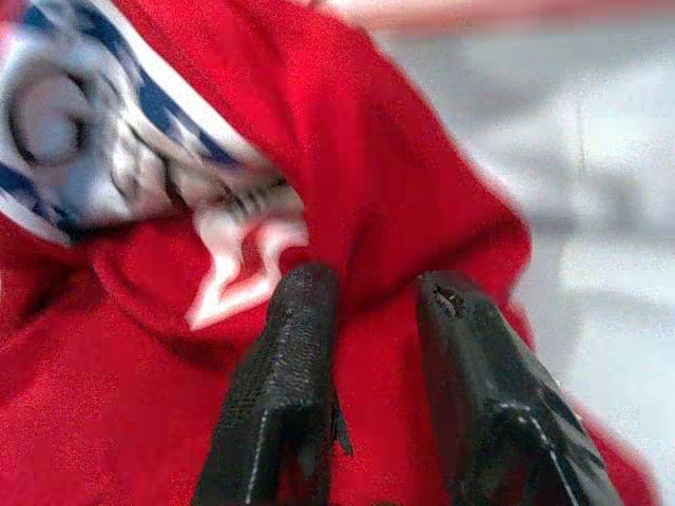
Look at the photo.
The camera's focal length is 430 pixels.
The depth of the point at (44, 358) is 15 cm.
The camera is separated from the point at (276, 43) by 12 cm.
The point at (417, 108) and the point at (339, 423) differ in depth, and the closer of them is the point at (339, 423).
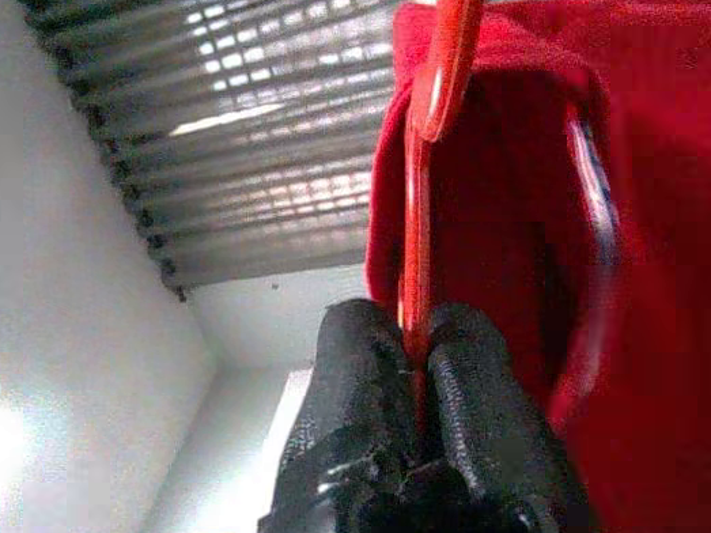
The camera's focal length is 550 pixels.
The depth of the point at (412, 385) is 7 cm.
The camera is separated from the point at (503, 385) by 7 cm.
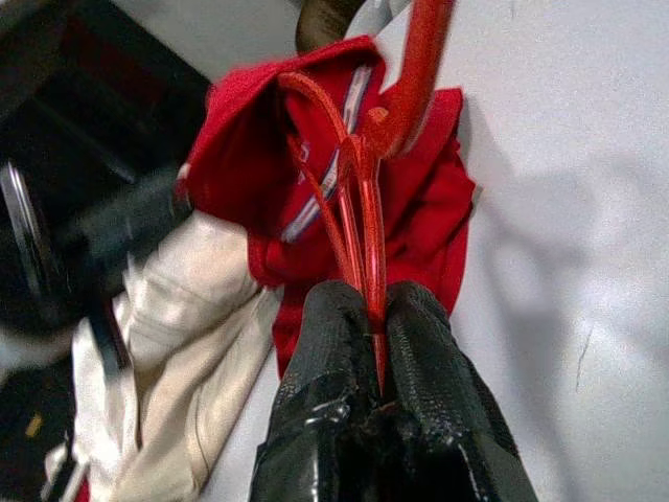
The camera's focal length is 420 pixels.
The depth of the point at (169, 271) is 44 cm.
The camera is separated from the point at (186, 185) by 19 cm.
